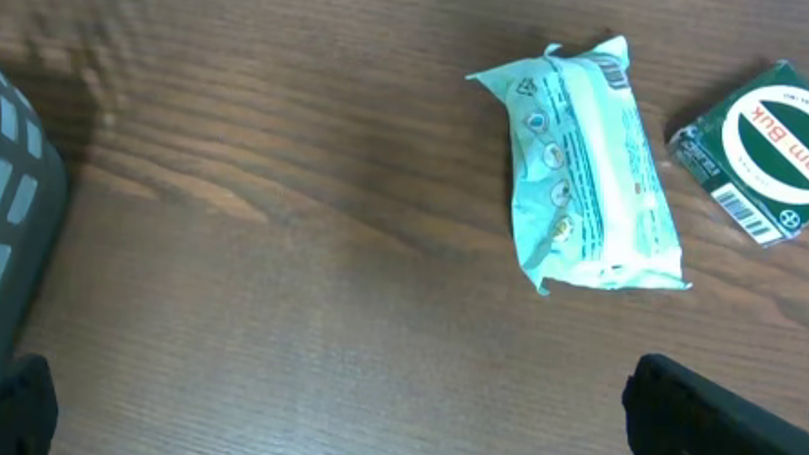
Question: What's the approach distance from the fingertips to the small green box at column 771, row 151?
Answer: Still 170mm.

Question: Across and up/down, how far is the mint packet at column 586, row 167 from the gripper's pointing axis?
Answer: The gripper should go 109mm right and 35mm down.

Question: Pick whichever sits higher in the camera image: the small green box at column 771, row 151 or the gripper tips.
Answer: The small green box at column 771, row 151 is higher in the camera image.

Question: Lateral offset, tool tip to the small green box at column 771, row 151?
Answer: 194mm right, approximately.

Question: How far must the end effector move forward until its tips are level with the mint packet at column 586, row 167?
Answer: 163mm from the fingertips.

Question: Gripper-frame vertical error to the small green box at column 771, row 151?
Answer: It's 30mm down in the gripper's frame.

